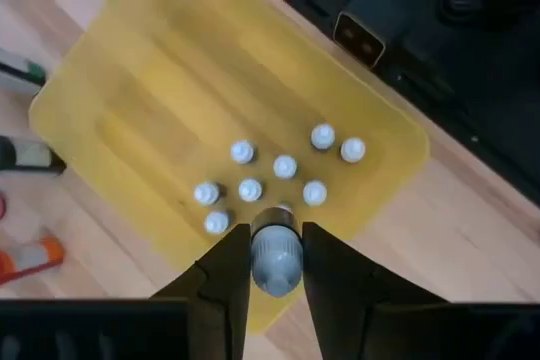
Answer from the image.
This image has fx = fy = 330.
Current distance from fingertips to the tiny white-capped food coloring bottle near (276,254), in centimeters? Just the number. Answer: 1.1
